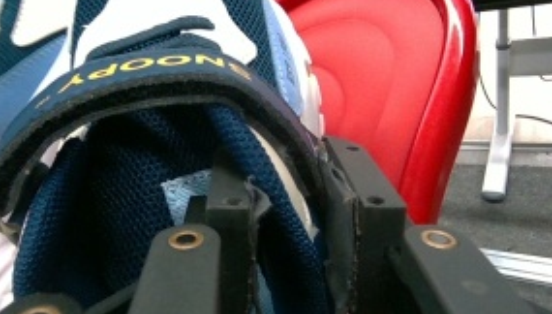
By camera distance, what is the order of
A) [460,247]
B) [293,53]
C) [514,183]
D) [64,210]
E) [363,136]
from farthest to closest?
[514,183], [363,136], [293,53], [64,210], [460,247]

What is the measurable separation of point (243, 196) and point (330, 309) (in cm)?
3.3

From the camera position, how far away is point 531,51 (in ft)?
4.857

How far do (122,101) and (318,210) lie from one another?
1.92 inches

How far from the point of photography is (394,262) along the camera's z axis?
7.7 cm

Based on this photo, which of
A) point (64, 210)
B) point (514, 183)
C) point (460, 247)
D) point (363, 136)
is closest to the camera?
point (460, 247)

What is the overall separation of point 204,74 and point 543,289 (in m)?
1.364

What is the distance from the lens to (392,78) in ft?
0.645

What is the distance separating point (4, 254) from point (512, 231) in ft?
4.785

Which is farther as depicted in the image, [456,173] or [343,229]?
[456,173]

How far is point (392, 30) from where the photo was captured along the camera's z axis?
0.207 metres

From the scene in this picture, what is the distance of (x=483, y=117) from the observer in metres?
1.830

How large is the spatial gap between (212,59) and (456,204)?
1555 millimetres

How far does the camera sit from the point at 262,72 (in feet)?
0.403

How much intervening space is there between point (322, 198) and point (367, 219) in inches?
0.72

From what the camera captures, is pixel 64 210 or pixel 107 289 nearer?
pixel 64 210

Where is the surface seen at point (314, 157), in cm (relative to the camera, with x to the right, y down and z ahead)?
(0.9, 0.0, 9.7)

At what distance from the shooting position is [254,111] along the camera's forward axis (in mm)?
91

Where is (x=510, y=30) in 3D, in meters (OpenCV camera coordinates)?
(0.801, -0.436, 1.474)

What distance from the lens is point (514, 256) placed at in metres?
1.268

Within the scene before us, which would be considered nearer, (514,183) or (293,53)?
(293,53)

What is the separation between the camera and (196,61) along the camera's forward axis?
86 mm

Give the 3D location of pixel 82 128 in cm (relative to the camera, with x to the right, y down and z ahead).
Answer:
(-4.4, -0.6, 9.3)
